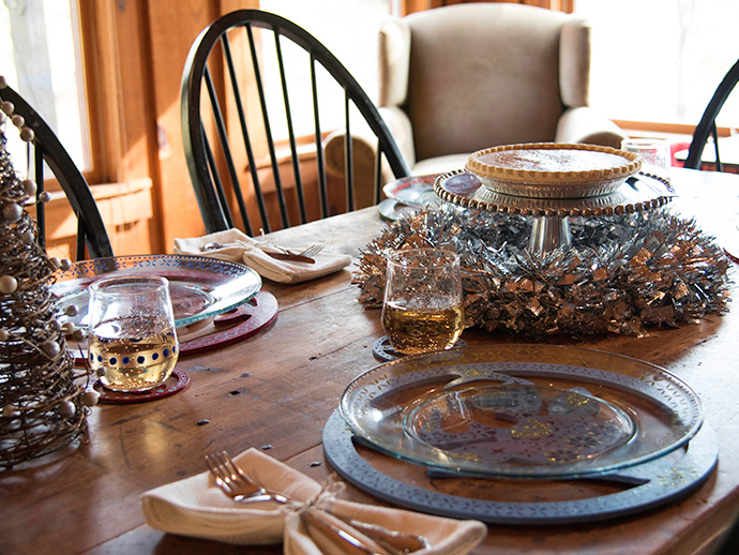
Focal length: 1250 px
Operator: Camera distance of the folded napkin at pixel <260, 257> (centimetres)? Digits only.
Robot: 170
Operator: Please report the distance between the lens and the silver tinsel wreath at pixel <567, 279>. Answer in centimetres. Digits only.
Robot: 145
Operator: Before I go further, how long is the glass cake stand at pixel <554, 208> (centimetres)? Digits only.
Robot: 29
Operator: i need the depth for the glass cake stand at pixel <554, 208>
Answer in centimetres. Digits only.
Robot: 147
